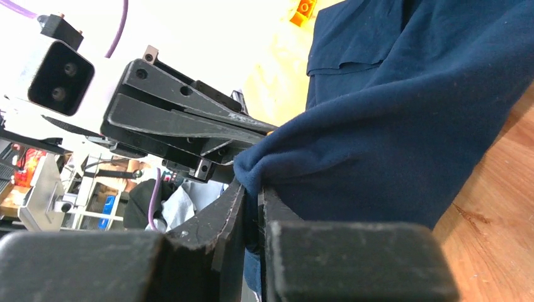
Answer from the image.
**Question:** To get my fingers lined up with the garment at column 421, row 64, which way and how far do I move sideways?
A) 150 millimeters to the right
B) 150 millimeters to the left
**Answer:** A

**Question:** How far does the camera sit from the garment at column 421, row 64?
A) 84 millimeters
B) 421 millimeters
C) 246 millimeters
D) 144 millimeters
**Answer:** C

